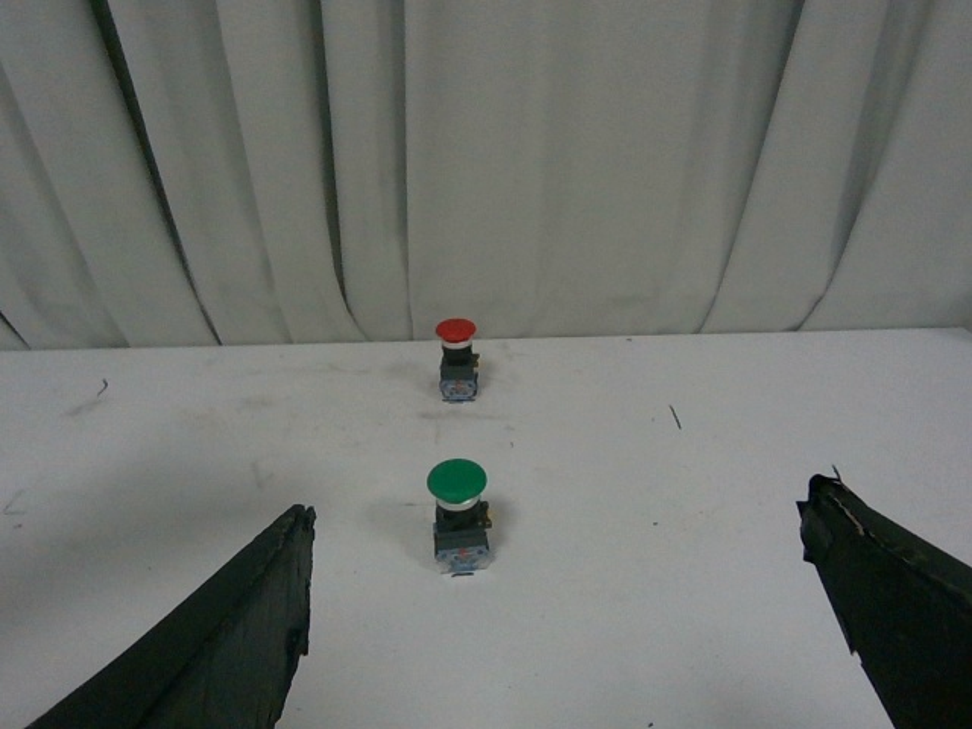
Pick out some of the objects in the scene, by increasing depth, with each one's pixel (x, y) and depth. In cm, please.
1. green push button: [459, 480], 38.4 cm
2. red push button: [448, 330], 56.7 cm
3. gray curtain: [173, 172], 57.1 cm

